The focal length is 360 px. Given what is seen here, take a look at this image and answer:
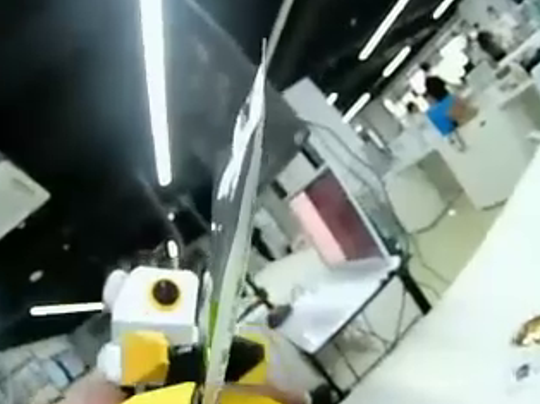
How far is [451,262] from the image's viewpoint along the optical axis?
2595mm

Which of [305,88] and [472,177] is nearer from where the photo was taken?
[472,177]

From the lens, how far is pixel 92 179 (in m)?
3.624

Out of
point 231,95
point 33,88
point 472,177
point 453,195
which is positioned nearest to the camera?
point 231,95

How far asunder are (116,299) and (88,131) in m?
3.189

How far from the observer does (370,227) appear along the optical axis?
70.8 centimetres

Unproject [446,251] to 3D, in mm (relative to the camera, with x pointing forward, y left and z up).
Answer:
(2848, -1534, -404)

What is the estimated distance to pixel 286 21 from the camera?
148.73 inches

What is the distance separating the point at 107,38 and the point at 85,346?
176.36 inches

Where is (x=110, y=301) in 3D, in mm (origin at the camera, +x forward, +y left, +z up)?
(266, 127, -82)

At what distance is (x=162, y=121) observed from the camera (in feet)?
10.925

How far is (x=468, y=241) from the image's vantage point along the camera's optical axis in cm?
266.2

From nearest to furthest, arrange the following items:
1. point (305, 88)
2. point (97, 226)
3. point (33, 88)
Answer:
1. point (33, 88)
2. point (97, 226)
3. point (305, 88)

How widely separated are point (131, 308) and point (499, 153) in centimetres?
281.1

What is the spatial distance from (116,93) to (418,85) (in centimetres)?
388.9

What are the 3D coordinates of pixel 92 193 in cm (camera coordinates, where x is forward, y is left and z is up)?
(382.7, 203.9, 11.2)

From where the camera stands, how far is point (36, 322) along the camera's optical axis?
4525mm

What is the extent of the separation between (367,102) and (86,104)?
3.927 metres

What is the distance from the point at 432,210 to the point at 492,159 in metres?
1.246

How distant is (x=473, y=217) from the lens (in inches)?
118.10

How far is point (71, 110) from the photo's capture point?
2.599 meters

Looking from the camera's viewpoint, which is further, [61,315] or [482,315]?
[61,315]

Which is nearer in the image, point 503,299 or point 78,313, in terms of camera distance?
point 503,299
